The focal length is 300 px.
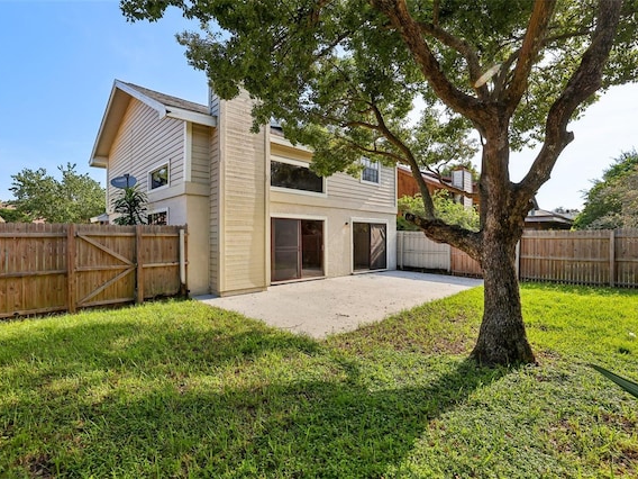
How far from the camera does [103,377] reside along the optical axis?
10.7 ft

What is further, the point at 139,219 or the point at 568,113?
the point at 139,219

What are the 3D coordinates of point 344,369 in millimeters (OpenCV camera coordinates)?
(291, 1542, 3624)

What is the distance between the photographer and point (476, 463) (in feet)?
6.91

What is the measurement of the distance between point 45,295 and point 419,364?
22.8 ft

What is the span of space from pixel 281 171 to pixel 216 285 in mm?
4130

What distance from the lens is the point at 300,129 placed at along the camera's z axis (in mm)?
6355

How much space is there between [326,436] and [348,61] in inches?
236

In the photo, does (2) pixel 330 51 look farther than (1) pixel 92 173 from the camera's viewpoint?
No

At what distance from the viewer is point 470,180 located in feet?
61.2

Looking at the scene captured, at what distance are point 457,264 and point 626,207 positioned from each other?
6.82 meters

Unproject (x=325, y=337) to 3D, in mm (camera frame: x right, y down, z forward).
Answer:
(85, 1550, 4793)

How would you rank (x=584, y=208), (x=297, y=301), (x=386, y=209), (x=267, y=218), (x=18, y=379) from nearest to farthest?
1. (x=18, y=379)
2. (x=297, y=301)
3. (x=267, y=218)
4. (x=386, y=209)
5. (x=584, y=208)

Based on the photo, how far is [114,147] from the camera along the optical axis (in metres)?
12.4

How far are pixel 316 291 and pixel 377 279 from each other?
10.4ft

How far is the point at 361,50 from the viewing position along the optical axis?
17.4ft

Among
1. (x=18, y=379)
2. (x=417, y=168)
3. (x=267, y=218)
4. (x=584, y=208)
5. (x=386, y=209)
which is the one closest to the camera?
(x=18, y=379)

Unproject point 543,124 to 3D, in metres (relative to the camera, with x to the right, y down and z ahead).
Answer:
(4.62, -2.38, 6.48)

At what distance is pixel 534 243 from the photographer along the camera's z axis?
10.7m

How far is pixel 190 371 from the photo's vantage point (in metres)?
3.46

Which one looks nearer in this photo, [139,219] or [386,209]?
[139,219]

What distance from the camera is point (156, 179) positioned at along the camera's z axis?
30.4ft

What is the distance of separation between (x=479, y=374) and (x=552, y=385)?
0.67m
